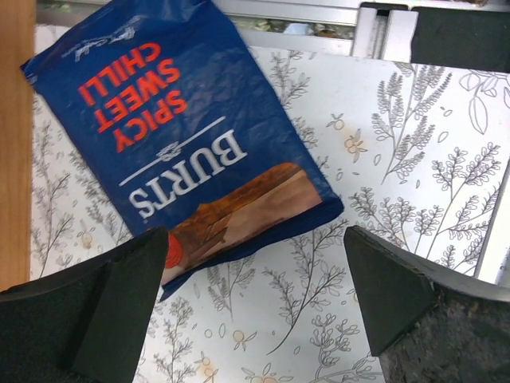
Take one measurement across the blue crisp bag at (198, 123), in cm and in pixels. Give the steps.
Actual span ≈ 12.4 cm
Edges: (101, 185), (267, 81)
Apparent span = √((267 − 101)² + (185 − 81)²) = 196 px
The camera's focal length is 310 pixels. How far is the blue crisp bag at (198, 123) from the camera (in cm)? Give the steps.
Depth = focal length × actual span / apparent span = 310 × 12.4 / 196 = 19.6 cm
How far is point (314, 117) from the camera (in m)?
0.188
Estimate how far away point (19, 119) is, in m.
0.222
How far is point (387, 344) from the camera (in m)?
0.102
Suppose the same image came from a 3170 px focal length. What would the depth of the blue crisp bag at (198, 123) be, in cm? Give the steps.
Depth = focal length × actual span / apparent span = 3170 × 12.4 / 196 = 200.6 cm
